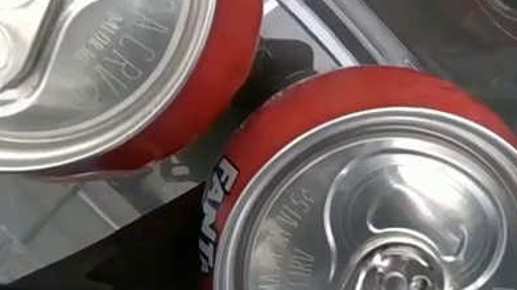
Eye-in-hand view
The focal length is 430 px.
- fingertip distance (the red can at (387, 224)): 1.7 in
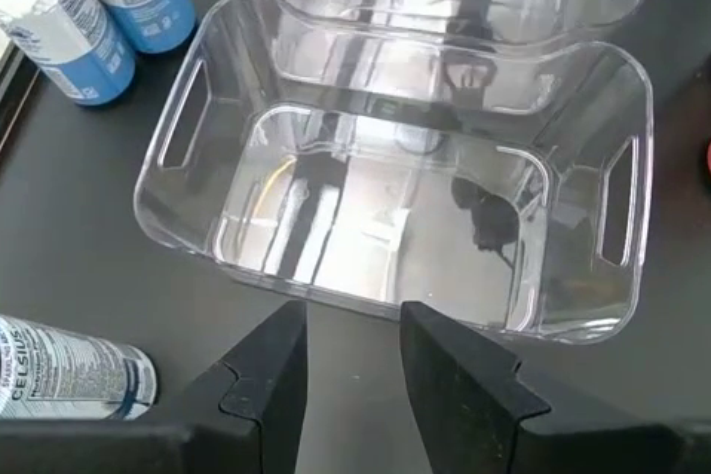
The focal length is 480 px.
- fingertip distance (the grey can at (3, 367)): 6.0 in
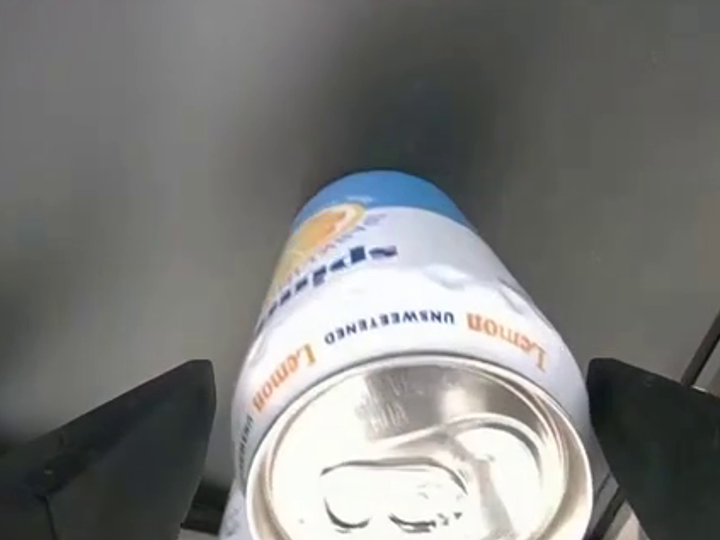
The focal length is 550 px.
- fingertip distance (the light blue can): 0.9 in
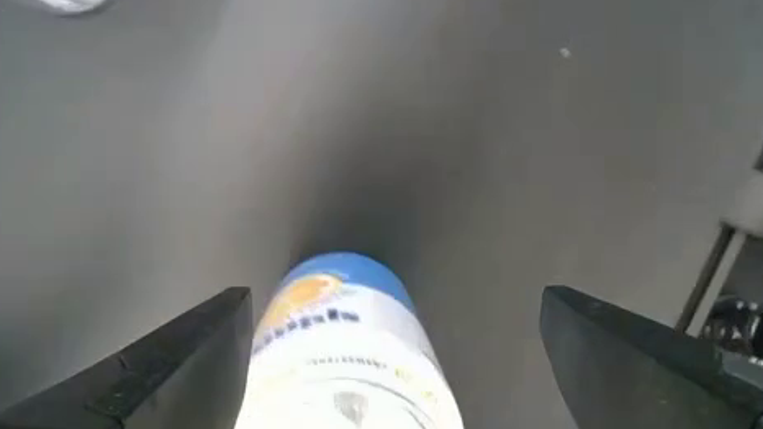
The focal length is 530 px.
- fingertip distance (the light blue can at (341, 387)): 1.0 in
